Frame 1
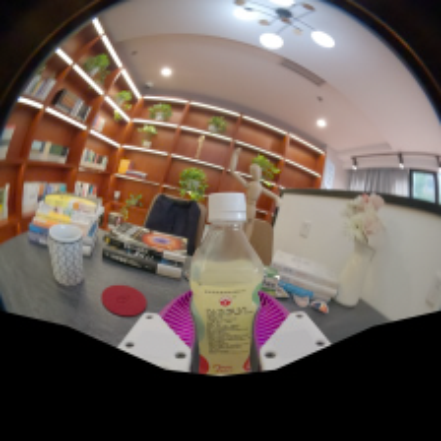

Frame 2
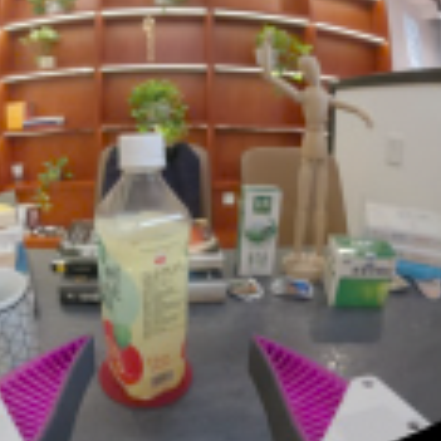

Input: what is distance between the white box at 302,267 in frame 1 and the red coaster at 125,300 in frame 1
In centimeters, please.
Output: 49
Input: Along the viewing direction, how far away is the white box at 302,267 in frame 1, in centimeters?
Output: 49
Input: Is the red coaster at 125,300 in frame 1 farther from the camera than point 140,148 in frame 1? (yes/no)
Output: No
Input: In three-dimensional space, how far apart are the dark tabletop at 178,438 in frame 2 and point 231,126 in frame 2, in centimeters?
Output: 235
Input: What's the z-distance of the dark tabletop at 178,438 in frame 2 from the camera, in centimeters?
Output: 21
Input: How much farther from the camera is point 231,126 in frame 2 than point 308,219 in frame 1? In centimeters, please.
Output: 140
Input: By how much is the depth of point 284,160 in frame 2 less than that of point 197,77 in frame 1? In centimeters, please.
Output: 48
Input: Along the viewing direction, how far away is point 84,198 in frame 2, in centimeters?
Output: 239
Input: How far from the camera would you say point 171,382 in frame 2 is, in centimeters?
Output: 25
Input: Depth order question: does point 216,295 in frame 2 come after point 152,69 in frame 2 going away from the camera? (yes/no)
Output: No
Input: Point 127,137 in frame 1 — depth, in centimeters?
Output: 207
